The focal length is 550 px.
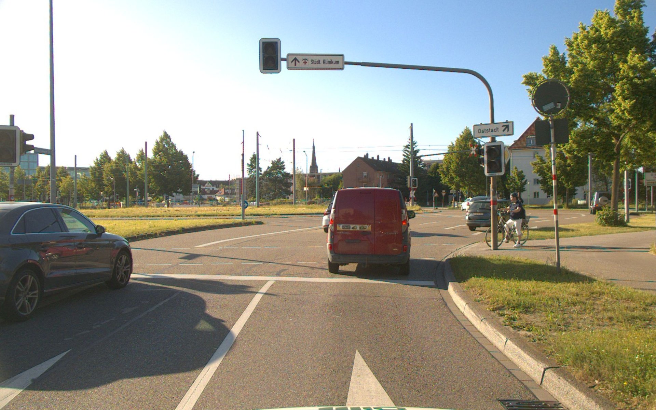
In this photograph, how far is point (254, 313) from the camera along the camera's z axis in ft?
24.3

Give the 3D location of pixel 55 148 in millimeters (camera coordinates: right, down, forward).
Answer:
(-9966, -1820, 19769)

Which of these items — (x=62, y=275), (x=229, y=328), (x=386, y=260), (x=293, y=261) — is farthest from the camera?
(x=293, y=261)

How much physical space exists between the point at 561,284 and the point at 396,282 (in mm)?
2903

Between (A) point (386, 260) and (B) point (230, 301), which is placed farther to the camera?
(A) point (386, 260)

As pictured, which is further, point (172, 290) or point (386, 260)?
point (386, 260)

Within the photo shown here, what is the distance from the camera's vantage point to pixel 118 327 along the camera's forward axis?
6538mm

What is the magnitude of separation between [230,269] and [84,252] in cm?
391

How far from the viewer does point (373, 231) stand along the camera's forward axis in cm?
1083

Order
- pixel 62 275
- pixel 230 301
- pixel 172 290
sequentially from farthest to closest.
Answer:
pixel 172 290 > pixel 230 301 > pixel 62 275

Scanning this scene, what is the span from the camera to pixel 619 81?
22.9 meters

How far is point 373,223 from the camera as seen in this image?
10864 millimetres

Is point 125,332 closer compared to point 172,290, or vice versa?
point 125,332

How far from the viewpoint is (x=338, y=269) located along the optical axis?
11.9 m

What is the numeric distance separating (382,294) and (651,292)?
3886 mm

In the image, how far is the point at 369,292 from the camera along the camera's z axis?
917cm

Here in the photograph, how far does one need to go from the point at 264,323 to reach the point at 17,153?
33.8 feet

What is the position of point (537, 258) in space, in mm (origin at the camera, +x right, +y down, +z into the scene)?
(4698, 1236, 12716)

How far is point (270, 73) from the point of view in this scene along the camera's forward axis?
16.5 metres

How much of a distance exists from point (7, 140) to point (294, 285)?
9135mm

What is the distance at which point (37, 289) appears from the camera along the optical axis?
23.0 feet

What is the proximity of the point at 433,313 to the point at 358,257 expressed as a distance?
3419 mm

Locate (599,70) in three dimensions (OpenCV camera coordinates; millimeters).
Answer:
(12218, -5759, 25321)
